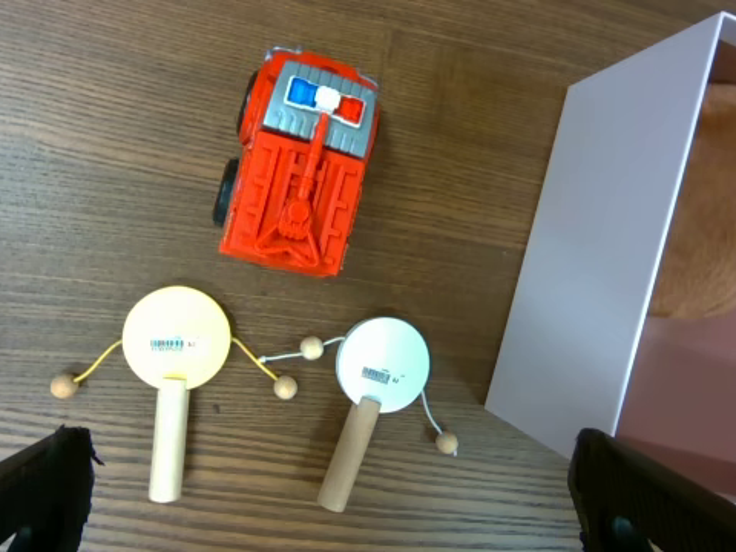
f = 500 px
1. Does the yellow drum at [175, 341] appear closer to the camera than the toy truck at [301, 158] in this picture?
nope
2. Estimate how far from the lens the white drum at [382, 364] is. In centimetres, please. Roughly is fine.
about 26 centimeters
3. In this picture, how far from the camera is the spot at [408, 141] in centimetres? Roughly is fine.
about 27 centimeters
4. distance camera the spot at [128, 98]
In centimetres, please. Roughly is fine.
about 23 centimeters
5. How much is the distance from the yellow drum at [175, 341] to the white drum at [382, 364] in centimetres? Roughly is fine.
about 10 centimeters
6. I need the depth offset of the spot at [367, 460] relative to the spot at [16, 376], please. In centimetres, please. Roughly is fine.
about 5 centimeters
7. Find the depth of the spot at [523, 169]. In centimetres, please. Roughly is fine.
about 29 centimeters
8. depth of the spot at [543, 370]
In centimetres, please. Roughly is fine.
about 25 centimeters
